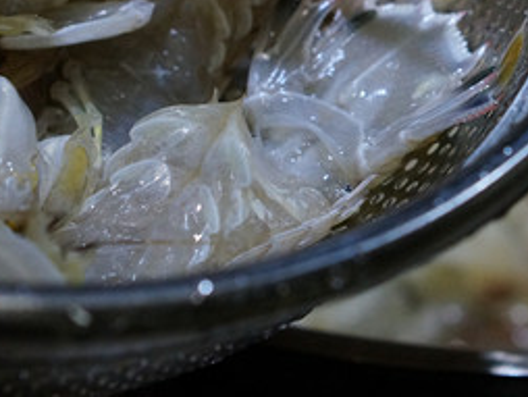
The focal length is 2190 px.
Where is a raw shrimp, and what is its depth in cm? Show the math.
Location: (281, 140)
Endpoints: (82, 252), (460, 36)
Size in pixels = √((460 − 82)² + (252 − 36)²) = 435 px
Physical size ≈ 7.5 cm
Distance = focal length × physical size / size in pixels = 2190 × 7.5 / 435 = 37.8 cm
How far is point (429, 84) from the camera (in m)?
0.389
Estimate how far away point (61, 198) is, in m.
0.353
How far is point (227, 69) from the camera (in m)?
0.407
